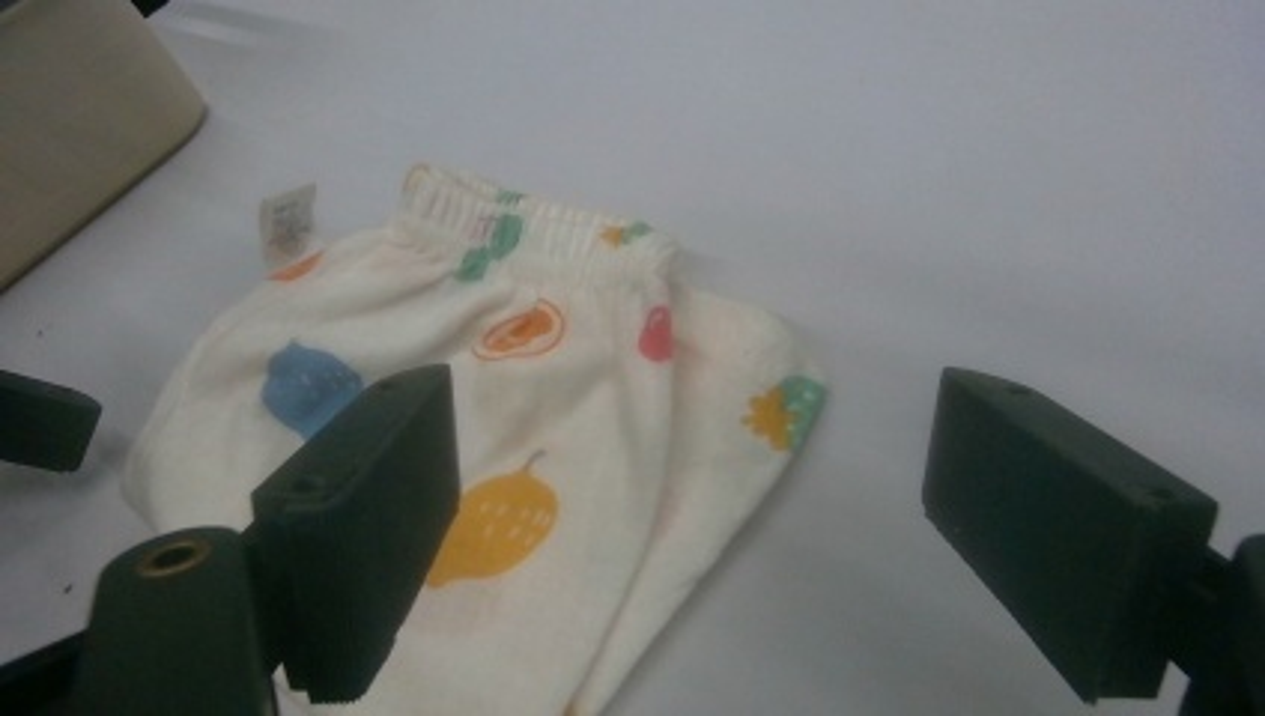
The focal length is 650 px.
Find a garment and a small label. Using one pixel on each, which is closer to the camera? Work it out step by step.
Garment: at (633, 425), depth ≈ 15.7 cm
Small label: at (287, 222), depth ≈ 20.2 cm
Depths: 15.7 < 20.2
Closer: garment
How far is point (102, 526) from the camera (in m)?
0.192
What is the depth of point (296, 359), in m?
0.179
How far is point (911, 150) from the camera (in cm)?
20.6
